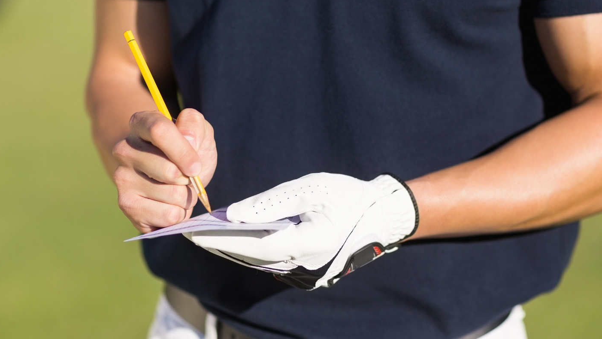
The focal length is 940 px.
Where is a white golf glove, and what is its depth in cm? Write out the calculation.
Location: (320, 229)
Edges: (194, 242), (416, 209)
Span in pixels = sqrt((416 - 194)**2 + (242 - 209)**2) = 224 px
True span ~ 18.8 cm
Distance = focal length * true span / span in pixels = 940 * 18.8 / 224 = 78.9 cm
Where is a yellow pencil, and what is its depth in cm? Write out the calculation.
Location: (162, 107)
Edges: (126, 31), (210, 211)
Span in pixels = sqrt((210 - 126)**2 + (211 - 31)**2) = 199 px
True span ~ 16.9 cm
Distance = focal length * true span / span in pixels = 940 * 16.9 / 199 = 79.8 cm
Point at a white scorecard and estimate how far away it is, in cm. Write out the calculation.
Location: (216, 225)
Edges: (125, 240), (298, 218)
Span in pixels = sqrt((298 - 125)**2 + (240 - 218)**2) = 174 px
True span ~ 13.9 cm
Distance = focal length * true span / span in pixels = 940 * 13.9 / 174 = 75.1 cm
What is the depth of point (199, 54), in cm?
94.0
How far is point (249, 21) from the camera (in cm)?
91.6
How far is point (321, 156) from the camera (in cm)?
91.3
